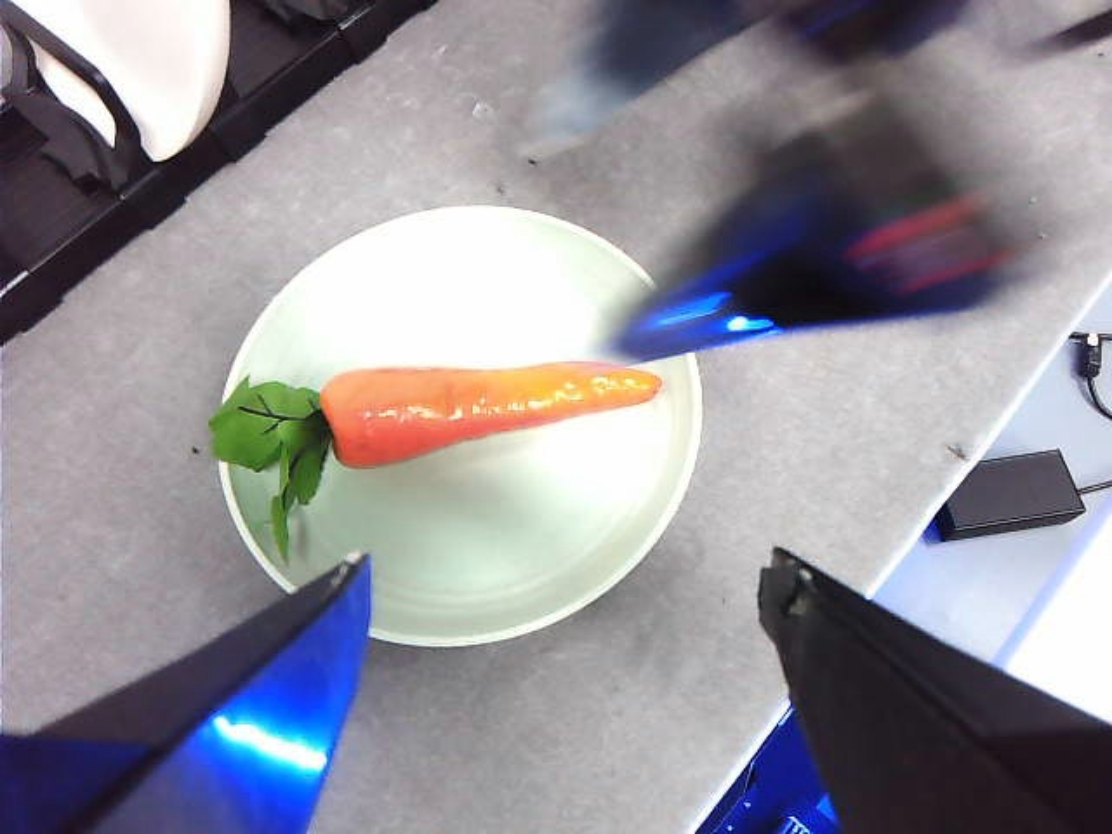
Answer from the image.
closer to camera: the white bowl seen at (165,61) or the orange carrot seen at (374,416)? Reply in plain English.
Between the white bowl seen at (165,61) and the orange carrot seen at (374,416), the one that comes first in depth is the orange carrot.
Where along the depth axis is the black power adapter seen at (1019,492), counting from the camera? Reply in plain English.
The black power adapter seen at (1019,492) lies at roughly 109.3 centimeters from the camera.
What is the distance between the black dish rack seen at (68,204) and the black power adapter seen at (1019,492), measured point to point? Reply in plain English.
A string stretched from the black dish rack seen at (68,204) to the black power adapter seen at (1019,492) would measure 113.4 centimeters.
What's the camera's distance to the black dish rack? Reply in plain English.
The distance between the lens and the black dish rack is 39.9 centimeters.
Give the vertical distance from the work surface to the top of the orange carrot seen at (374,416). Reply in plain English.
Measured up from the work surface, the highest point of the orange carrot seen at (374,416) is at 4.5 centimeters.
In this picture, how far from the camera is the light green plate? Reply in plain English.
In this image, the depth of the light green plate is roughly 32.7 centimeters.
